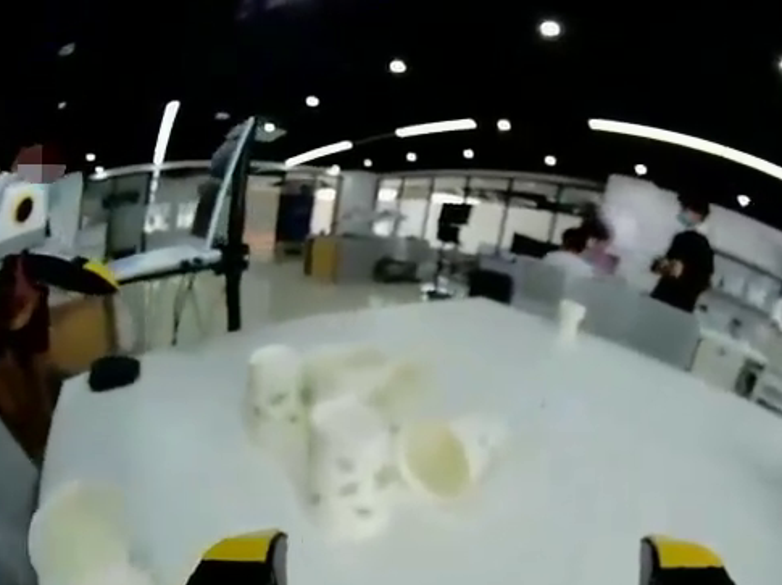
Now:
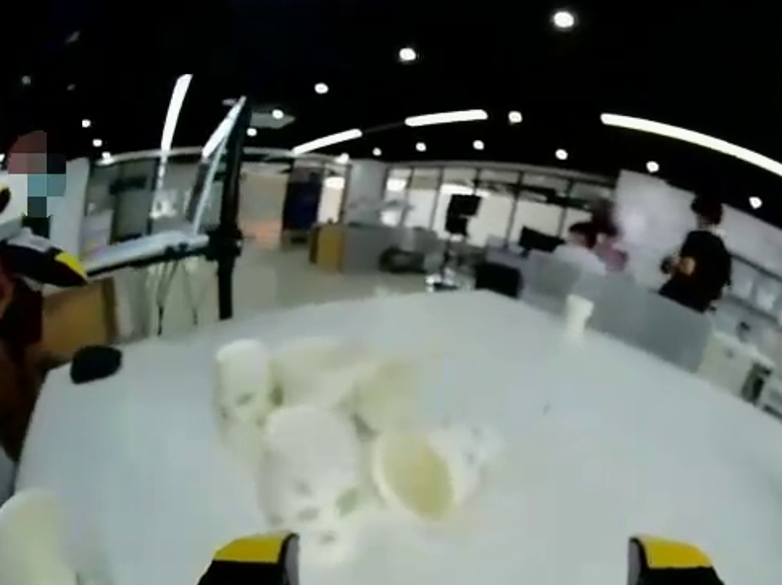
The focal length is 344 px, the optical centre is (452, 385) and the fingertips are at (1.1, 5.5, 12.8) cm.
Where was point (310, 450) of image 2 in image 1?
[352, 433]
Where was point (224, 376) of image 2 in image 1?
[258, 378]
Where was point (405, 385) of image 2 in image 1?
[418, 386]
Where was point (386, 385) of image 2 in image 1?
[402, 386]
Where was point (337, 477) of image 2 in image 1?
[375, 455]
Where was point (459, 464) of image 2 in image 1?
[475, 449]
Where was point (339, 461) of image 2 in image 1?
[376, 443]
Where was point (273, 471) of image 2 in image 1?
[317, 455]
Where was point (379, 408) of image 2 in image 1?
[397, 407]
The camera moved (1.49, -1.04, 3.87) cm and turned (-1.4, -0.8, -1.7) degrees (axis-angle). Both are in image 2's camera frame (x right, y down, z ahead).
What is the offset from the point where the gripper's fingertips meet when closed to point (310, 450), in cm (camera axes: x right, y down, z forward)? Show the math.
Match in image 1: (352, 433)
Lens distortion: too large to triangulate
Depth ≈ 16.8 cm
Right of the camera ≈ -7.5 cm
Down from the camera ≈ 3.4 cm
From the fingertips = (right, down, depth) - fingertips = (-7.5, 3.4, 16.8) - (1.1, 5.5, 12.8) = (-8.6, -2.1, 4.0) cm
Between the fingers? no
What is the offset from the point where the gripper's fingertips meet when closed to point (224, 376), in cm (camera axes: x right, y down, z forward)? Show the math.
Match in image 1: (258, 378)
Lens distortion: too large to triangulate
Depth ≈ 22.5 cm
Right of the camera ≈ -17.7 cm
Down from the camera ≈ -0.7 cm
From the fingertips = (right, down, depth) - fingertips = (-17.7, -0.7, 22.5) - (1.1, 5.5, 12.8) = (-18.8, -6.2, 9.7) cm
Between the fingers? no
